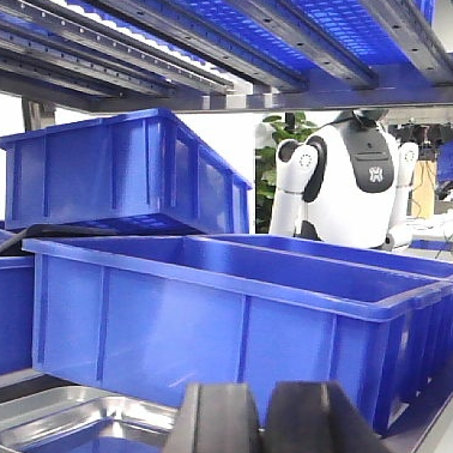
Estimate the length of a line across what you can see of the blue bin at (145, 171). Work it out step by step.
Real size ≈ 44.4 cm
Endpoints: (7, 171), (233, 171)
Apparent size = 233 − 7 = 226 px
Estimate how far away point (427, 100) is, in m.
1.10
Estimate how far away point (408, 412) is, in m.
0.71
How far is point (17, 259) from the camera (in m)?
0.76
